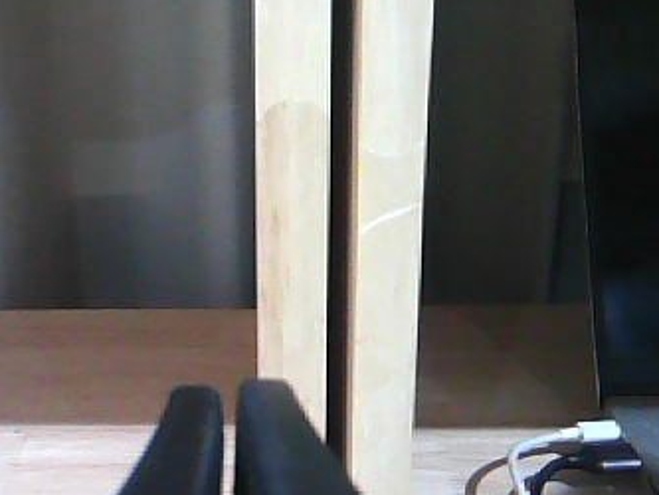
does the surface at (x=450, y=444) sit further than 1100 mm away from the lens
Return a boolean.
False

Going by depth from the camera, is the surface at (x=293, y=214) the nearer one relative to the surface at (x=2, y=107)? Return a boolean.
True

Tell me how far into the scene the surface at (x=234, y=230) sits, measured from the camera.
626 mm

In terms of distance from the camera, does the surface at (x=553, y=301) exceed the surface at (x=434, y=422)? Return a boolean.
True

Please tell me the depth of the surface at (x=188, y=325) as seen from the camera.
563 mm

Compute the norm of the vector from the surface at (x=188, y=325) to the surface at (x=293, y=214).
330 mm

